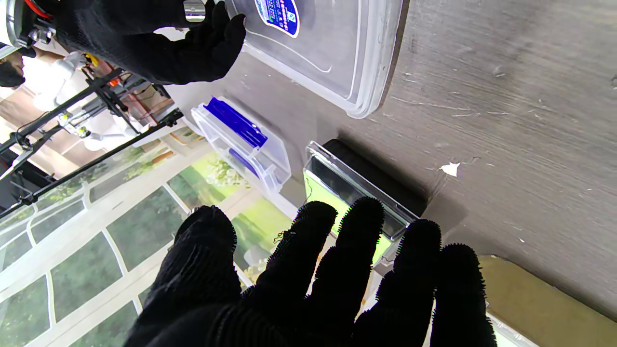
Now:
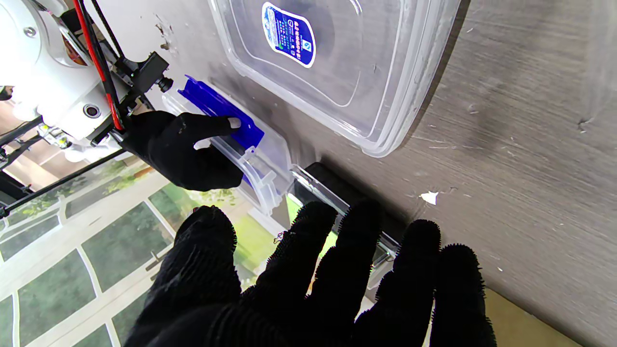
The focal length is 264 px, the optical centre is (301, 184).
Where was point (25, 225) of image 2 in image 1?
[53, 210]
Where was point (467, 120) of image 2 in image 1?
[493, 84]
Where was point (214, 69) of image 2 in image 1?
hidden
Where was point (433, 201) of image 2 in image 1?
[454, 173]
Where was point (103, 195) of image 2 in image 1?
[124, 180]
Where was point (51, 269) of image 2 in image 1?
[79, 250]
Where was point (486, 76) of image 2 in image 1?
[514, 35]
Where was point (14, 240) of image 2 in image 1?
[44, 224]
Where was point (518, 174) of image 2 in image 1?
[546, 138]
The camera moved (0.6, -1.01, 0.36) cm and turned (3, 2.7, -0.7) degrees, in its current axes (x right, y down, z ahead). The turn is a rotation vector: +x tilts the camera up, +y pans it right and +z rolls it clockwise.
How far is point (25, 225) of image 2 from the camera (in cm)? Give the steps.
Same point in image 1: (53, 210)
Lens distortion: small
Corrected for the turn = (53, 210) rotated by (-3, -2.7, 0.7) degrees = (26, 222)
Parallax in y = 222 - 225 = -3 px, too small to triangulate
Depth by eye ≈ 84.0 cm
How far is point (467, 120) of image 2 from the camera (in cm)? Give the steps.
Same point in image 1: (493, 84)
Lens distortion: small
Corrected for the turn = (493, 84) rotated by (-3, -2.7, 0.7) degrees = (473, 105)
Parallax in y = 105 - 120 = -15 px
Pixels from centre = 105 - 184 = -79 px
Depth = (focal length * move down - pixels from centre * move ahead) / parallax = (264 * (-1.01) - (-79) * 0.36) / (-15) = (-266.64 - (-28.44)) / (-15) = -238.2 / (-15) = 15.9 cm
